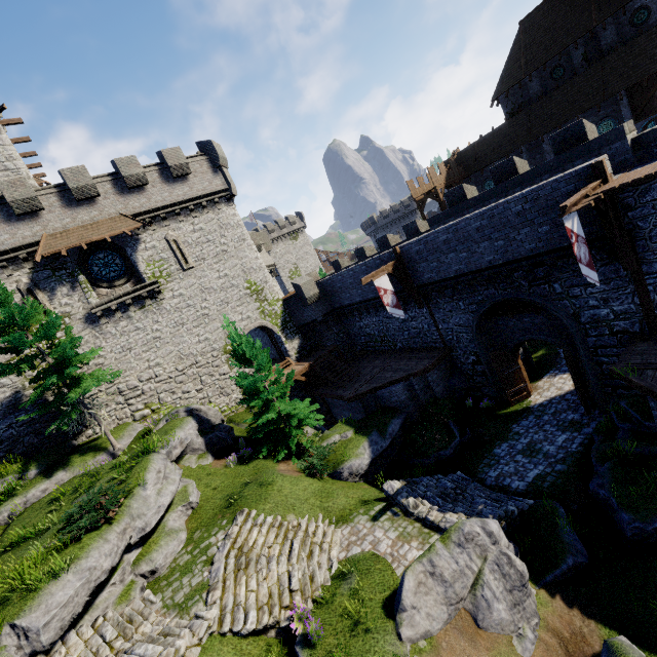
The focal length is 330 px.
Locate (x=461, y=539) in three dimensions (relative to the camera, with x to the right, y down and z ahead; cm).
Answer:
(370, 587, 914)

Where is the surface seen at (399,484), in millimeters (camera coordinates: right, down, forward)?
(2929, 6384, 13484)

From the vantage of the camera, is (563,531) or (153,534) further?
(153,534)

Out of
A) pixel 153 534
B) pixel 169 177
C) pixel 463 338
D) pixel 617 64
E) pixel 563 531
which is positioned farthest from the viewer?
pixel 617 64

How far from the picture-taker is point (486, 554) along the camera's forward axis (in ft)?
29.9

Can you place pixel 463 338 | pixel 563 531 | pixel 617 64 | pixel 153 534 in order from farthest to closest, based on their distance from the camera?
pixel 617 64
pixel 463 338
pixel 153 534
pixel 563 531

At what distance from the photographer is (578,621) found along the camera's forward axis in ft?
28.6

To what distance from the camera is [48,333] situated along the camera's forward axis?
51.6ft

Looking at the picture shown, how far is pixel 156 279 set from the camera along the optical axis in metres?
21.6

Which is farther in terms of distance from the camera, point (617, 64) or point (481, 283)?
point (617, 64)

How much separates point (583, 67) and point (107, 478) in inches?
1863

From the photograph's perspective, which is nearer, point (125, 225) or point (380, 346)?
point (125, 225)

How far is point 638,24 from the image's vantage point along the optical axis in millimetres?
26828

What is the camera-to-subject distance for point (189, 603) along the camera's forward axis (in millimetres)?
9727

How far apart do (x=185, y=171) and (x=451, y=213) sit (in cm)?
1821

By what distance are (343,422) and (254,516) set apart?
7039 millimetres

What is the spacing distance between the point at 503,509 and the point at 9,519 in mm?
20108

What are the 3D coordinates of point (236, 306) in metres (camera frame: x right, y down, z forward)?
(-6.94, -1.67, 24.80)

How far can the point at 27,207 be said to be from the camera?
18.4m

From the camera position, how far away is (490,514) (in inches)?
432

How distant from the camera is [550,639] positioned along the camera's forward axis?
8500 millimetres

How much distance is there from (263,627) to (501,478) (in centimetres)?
1045

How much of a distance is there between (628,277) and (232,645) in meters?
17.7
